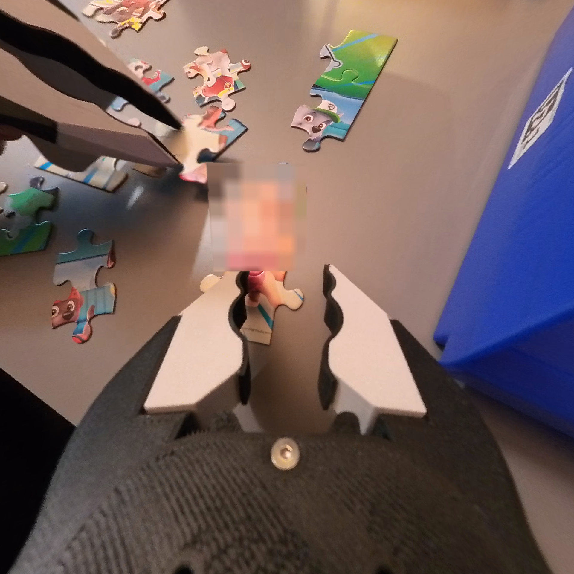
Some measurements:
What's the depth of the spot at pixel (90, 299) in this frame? 16.9 cm
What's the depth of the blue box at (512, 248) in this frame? 8.9 cm
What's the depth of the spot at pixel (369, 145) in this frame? 18.0 cm
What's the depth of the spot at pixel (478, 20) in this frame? 20.1 cm
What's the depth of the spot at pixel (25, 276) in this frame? 18.0 cm
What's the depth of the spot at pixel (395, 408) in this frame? 6.2 cm
